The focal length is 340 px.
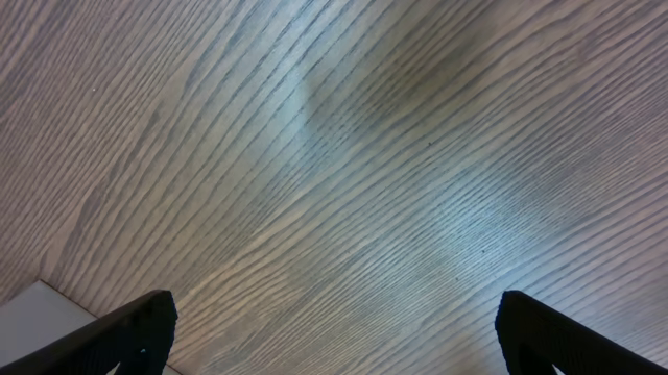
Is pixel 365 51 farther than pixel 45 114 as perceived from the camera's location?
No

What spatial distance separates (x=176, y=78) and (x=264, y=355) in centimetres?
27.4

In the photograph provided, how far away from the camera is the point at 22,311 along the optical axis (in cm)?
30.0

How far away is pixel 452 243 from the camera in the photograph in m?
0.275

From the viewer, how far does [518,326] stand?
84 millimetres

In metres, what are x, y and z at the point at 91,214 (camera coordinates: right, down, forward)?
(-0.209, 0.024, 0.292)

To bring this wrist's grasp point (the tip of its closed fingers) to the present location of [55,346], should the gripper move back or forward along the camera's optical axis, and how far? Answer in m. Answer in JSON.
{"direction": "back", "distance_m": 0.032}

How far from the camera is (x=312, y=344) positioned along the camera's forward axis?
1.089ft

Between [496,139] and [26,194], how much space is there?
1.262 ft

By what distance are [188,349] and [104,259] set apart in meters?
0.125

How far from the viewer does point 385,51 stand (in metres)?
0.222

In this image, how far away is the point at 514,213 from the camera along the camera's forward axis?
10.24 inches

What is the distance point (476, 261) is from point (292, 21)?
23.2 centimetres

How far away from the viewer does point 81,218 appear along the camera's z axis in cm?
29.4

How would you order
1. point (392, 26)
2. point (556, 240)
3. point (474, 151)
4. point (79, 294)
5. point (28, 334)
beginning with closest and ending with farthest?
point (392, 26)
point (474, 151)
point (556, 240)
point (28, 334)
point (79, 294)

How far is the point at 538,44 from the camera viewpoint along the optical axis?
0.213m

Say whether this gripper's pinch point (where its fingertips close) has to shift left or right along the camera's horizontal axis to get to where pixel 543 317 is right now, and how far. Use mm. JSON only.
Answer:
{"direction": "right", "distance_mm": 48}

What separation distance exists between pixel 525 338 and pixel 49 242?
0.381 m

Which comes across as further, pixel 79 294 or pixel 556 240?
pixel 79 294

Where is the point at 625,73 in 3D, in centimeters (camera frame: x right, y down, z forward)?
(18.9, -7.3, 21.6)

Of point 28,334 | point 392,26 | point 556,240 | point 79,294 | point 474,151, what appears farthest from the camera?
point 79,294

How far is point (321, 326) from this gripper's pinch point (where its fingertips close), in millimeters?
248

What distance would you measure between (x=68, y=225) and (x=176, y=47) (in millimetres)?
195

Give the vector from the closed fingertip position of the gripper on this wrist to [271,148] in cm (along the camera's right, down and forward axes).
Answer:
(-4.4, -6.3, 16.0)

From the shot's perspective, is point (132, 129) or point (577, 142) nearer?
point (577, 142)

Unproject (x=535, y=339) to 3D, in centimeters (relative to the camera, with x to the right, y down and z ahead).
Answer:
(4.7, 3.5, 7.7)

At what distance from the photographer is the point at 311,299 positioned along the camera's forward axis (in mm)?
309
